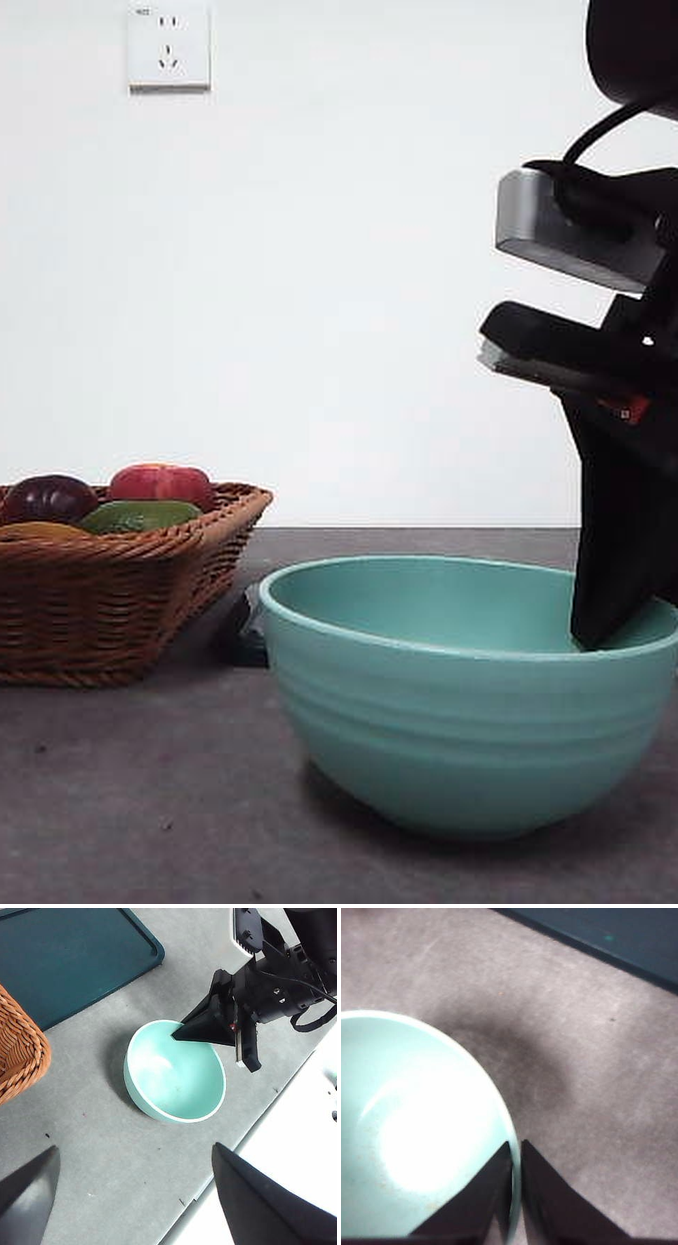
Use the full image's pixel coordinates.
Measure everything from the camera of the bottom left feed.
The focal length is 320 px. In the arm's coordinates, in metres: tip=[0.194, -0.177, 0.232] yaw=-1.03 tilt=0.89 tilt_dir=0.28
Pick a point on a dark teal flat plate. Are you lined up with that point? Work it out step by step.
Dark teal flat plate: at (62, 956)
Spot straight below the gripper: (72, 1211)
Offset right in the picture ≈ -0.042 m
Offset up in the picture ≈ 0.298 m
Picture right, in the arm's axes = (cos(yaw), sin(yaw)) = (cos(-1.03), sin(-1.03)) = (0.515, -0.857)
Picture up, in the arm's axes = (-sin(yaw), cos(yaw)) = (0.857, 0.515)
Move = offset right × picture right + offset up × picture up = -0.042 × (0.515, -0.857) + 0.298 × (0.857, 0.515) = (0.234, 0.189) m
Goal = tip + move = (0.194, -0.177) + (0.234, 0.189) = (0.428, 0.012) m
Distance to move = √(0.234² + 0.189²) = 0.301 m
Lined up (within 0.02 m)? 0.301 ≥ 0.02, so no
